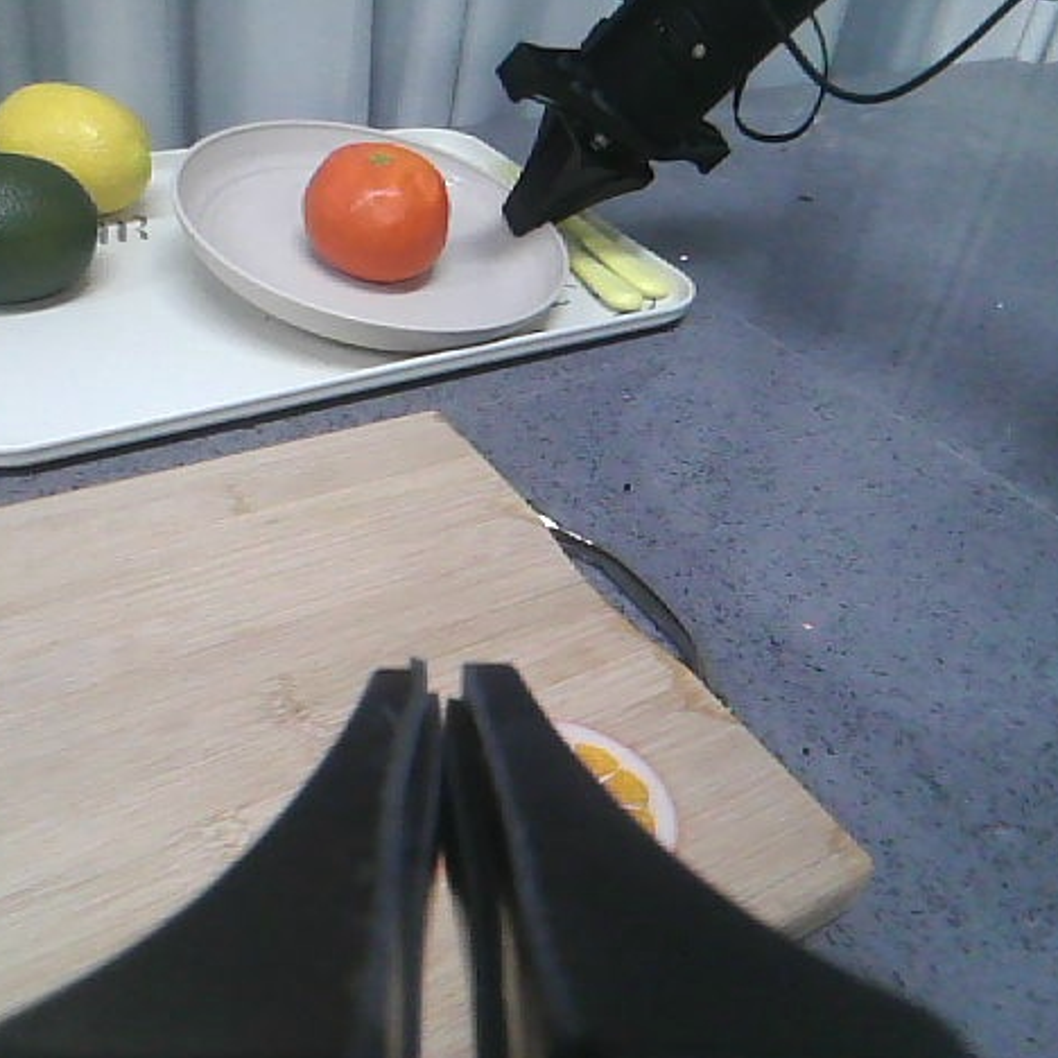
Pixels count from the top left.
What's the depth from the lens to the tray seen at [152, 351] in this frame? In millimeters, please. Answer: 496 millimeters
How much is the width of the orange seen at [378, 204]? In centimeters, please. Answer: 7.0 centimeters
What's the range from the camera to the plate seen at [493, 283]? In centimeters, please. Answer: 58.3 centimeters
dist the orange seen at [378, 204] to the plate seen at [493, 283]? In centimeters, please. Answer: 8.9 centimeters
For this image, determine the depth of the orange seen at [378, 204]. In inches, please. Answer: 20.5 inches
